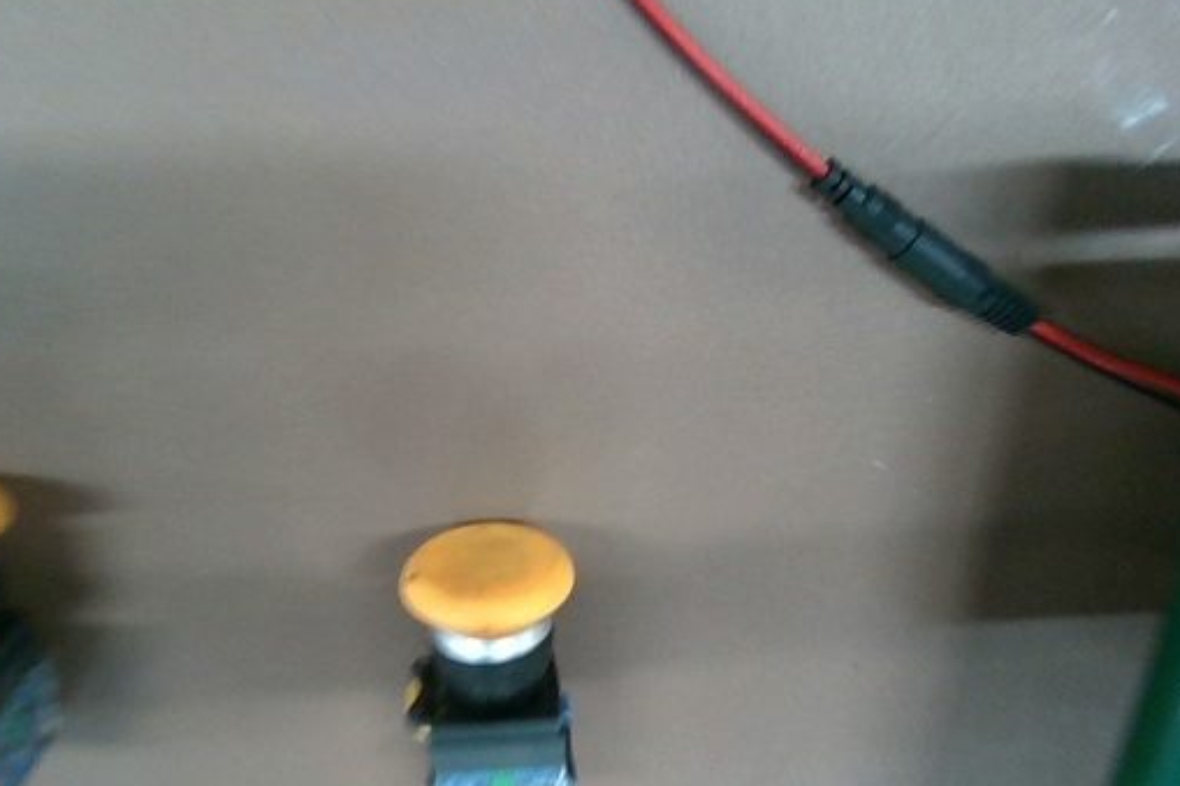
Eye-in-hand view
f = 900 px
The real-world width of the yellow button at 485,578 is close to 0.04 m.
Relative to the camera, the yellow button at 485,578 sits at a depth of 0.20 m.
